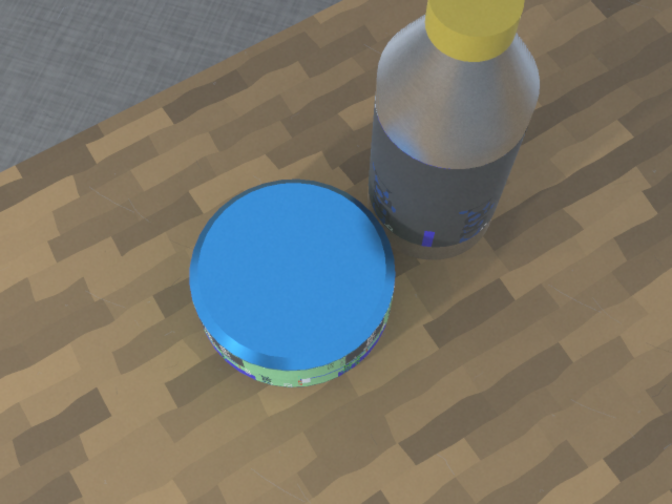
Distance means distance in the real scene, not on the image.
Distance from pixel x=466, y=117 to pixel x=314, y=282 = 9.8 centimetres
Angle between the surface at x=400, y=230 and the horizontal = 90°
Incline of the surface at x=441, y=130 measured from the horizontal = 61°
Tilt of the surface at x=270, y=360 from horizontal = 43°
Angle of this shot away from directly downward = 23°
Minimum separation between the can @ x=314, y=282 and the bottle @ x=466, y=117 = 0.6 centimetres
